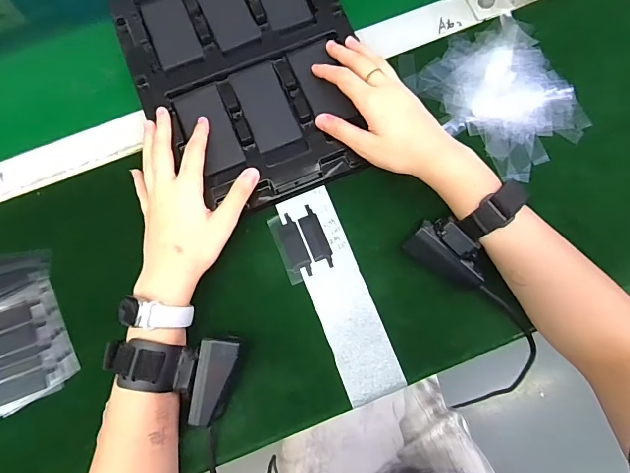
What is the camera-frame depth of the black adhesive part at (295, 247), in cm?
37.5
